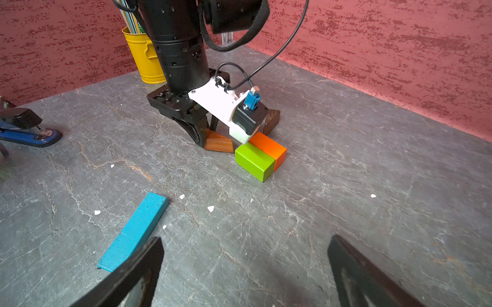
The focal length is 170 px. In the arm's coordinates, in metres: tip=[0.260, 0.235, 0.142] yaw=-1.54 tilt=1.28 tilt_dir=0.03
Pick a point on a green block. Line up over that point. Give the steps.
Green block: pixel (254, 162)
Where the gripper would land: (246, 295)
Gap right in the image ≈ 0.013 m
Gap up in the image ≈ 0.146 m
Image right, in the arm's axes = (cos(yaw), sin(yaw)) = (cos(-1.54), sin(-1.54)) = (0.031, -1.000)
Image up, in the arm's axes = (-sin(yaw), cos(yaw)) = (1.000, 0.031)
Move = gap right × image right + gap up × image up = 0.013 × (0.031, -1.000) + 0.146 × (1.000, 0.031) = (0.146, -0.008) m
Target = tip + move = (0.260, 0.235) + (0.146, -0.008) = (0.406, 0.227) m
Distance to move = √(0.146² + (-0.008)²) = 0.146 m
Lined up already (within 0.02 m)? 0.146 ≥ 0.02, so no
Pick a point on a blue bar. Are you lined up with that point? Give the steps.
Blue bar: pixel (134, 231)
Where the gripper would land: (246, 295)
Gap right in the image ≈ -0.136 m
Gap up in the image ≈ 0.054 m
Image right, in the arm's axes = (cos(yaw), sin(yaw)) = (cos(-1.54), sin(-1.54)) = (0.031, -1.000)
Image up, in the arm's axes = (-sin(yaw), cos(yaw)) = (1.000, 0.031)
Move = gap right × image right + gap up × image up = -0.136 × (0.031, -1.000) + 0.054 × (1.000, 0.031) = (0.050, 0.138) m
Target = tip + move = (0.260, 0.235) + (0.050, 0.138) = (0.310, 0.373) m
Distance to move = √(0.050² + 0.138²) = 0.147 m
Lined up (within 0.02 m)? 0.147 ≥ 0.02, so no
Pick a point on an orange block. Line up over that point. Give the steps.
Orange block: pixel (268, 150)
Where the gripper would land: (246, 295)
Gap right in the image ≈ 0.038 m
Gap up in the image ≈ 0.169 m
Image right, in the arm's axes = (cos(yaw), sin(yaw)) = (cos(-1.54), sin(-1.54)) = (0.031, -1.000)
Image up, in the arm's axes = (-sin(yaw), cos(yaw)) = (1.000, 0.031)
Move = gap right × image right + gap up × image up = 0.038 × (0.031, -1.000) + 0.169 × (1.000, 0.031) = (0.170, -0.033) m
Target = tip + move = (0.260, 0.235) + (0.170, -0.033) = (0.430, 0.202) m
Distance to move = √(0.170² + (-0.033)²) = 0.173 m
Lined up already (within 0.02 m)? 0.173 ≥ 0.02, so no
